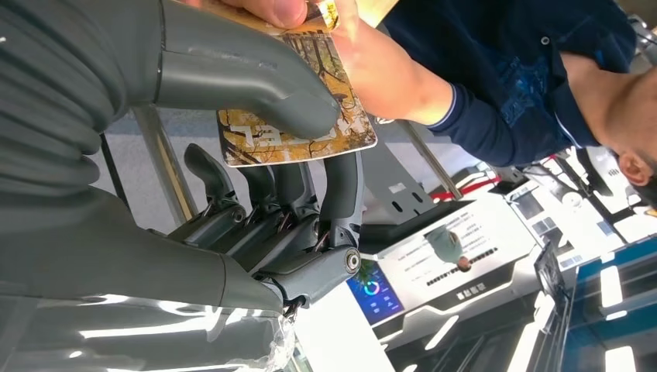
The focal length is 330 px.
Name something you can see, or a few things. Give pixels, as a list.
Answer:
- brown-and-gold printed card (310, 152)

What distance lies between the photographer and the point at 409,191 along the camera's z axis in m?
0.976

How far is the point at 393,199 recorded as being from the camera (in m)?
0.946
